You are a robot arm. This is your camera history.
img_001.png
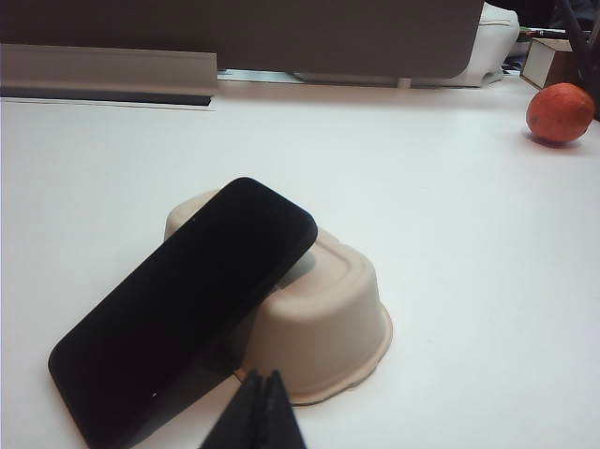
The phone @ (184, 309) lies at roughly nine inches from the camera.
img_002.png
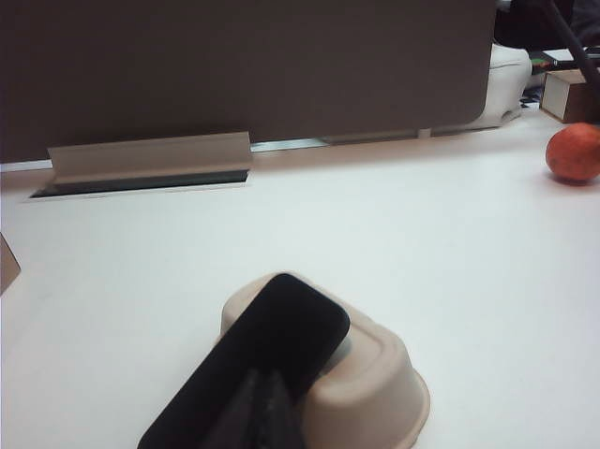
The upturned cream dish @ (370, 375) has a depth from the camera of eleven inches.
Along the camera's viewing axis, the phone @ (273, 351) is eleven inches out.
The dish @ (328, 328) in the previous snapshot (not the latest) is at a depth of nine inches.
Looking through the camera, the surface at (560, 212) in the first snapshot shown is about seventeen inches away.
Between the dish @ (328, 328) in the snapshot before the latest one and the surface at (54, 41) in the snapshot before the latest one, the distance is twenty-nine inches.
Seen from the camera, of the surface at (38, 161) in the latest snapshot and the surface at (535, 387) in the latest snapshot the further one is the surface at (38, 161) in the latest snapshot.
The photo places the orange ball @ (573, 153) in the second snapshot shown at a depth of twenty-two inches.
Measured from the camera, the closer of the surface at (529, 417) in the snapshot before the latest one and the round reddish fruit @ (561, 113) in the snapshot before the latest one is the surface at (529, 417) in the snapshot before the latest one.
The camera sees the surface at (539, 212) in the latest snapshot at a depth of twenty-one inches.
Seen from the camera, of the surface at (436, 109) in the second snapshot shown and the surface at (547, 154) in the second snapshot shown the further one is the surface at (436, 109) in the second snapshot shown.
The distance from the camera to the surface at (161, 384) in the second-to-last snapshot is eight inches.
